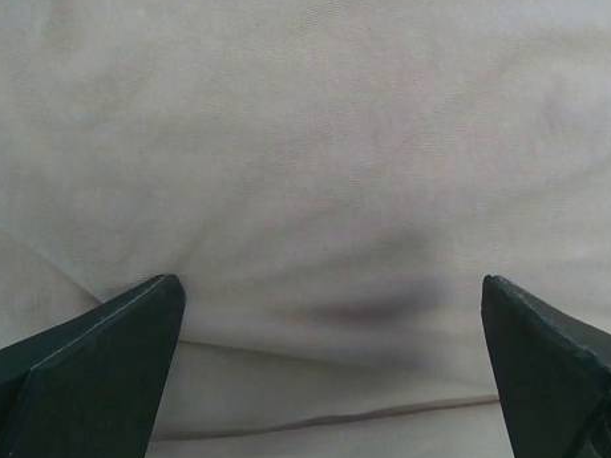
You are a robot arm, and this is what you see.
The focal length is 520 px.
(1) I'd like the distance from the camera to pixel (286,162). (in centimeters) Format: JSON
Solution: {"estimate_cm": 16.0}
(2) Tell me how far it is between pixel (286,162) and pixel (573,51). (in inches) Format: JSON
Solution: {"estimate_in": 4.4}
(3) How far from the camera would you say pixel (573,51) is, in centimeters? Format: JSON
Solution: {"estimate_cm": 17.3}
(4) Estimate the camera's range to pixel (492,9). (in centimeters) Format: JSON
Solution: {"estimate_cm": 16.6}
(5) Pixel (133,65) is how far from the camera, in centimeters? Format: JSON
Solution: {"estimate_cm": 15.0}
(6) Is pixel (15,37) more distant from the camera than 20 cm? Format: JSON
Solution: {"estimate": false}
